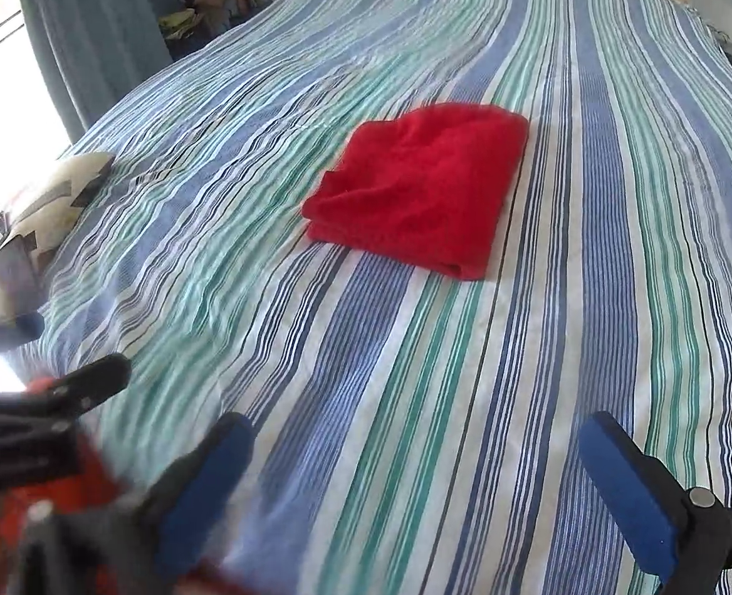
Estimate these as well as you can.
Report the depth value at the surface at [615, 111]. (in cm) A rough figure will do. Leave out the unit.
45

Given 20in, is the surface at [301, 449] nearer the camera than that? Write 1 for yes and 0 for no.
1

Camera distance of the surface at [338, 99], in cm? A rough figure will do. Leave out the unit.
57

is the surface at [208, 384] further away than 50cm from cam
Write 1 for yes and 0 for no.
0

